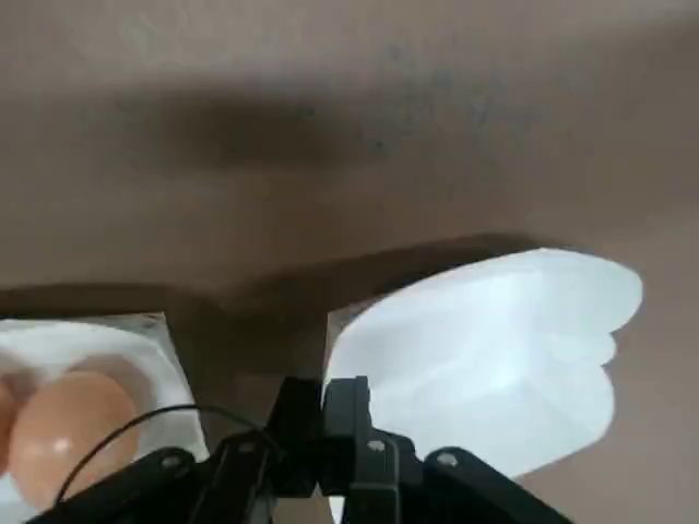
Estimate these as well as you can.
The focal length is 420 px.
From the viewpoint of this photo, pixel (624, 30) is 17.5 centimetres away.
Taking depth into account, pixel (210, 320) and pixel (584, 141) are 18.6 centimetres apart.
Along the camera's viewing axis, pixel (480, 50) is 16.6 centimetres out.
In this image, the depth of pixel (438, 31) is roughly 16.0 centimetres.
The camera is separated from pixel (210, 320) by 18.4 centimetres.
